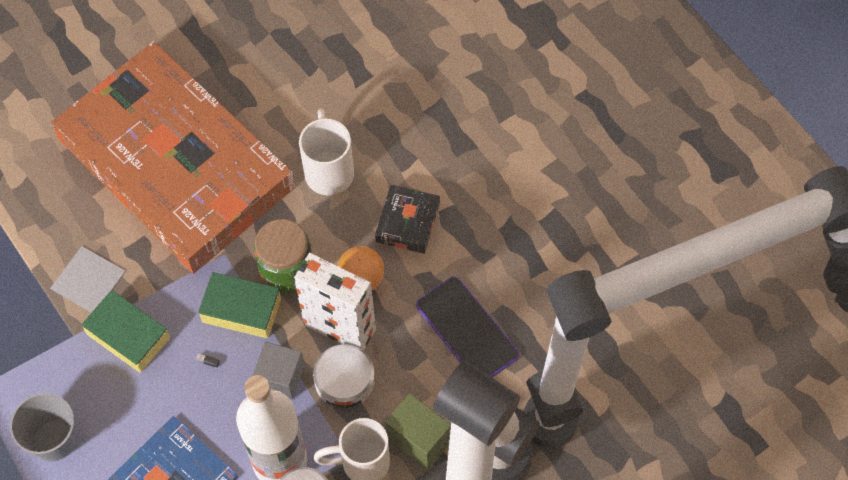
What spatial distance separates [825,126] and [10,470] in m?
1.773

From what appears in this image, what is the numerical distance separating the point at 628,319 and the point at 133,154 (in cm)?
75.9

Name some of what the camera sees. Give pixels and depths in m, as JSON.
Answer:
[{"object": "box", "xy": [407, 219], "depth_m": 2.384}, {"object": "cube", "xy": [280, 368], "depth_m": 2.260}]

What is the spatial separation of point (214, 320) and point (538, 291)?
466 mm

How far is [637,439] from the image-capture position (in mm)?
2267

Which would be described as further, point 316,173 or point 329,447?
point 316,173

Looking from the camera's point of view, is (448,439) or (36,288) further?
(36,288)

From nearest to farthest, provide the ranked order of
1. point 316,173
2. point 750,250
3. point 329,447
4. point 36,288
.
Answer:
point 750,250 → point 329,447 → point 316,173 → point 36,288

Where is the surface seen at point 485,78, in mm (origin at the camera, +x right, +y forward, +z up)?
(94, 2512, 248)

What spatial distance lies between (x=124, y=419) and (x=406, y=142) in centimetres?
58.6

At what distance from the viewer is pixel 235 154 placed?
2401 millimetres

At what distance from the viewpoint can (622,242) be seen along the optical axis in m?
2.393

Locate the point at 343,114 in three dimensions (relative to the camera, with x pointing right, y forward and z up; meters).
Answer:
(-0.122, 2.489, 0.191)

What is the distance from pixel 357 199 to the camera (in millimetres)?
2428

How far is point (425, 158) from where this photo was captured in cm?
245.6

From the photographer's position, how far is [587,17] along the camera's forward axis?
2556 mm

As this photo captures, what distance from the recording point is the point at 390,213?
238.8 centimetres

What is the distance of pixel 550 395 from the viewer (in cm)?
212.1
